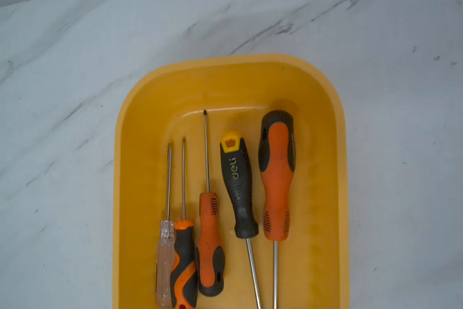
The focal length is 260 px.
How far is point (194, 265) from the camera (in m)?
0.23
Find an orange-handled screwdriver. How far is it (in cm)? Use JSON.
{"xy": [183, 277], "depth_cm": 22.0}
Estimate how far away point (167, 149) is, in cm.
25.0
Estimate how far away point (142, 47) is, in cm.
26.9
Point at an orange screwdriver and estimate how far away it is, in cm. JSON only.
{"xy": [277, 147], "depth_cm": 20.5}
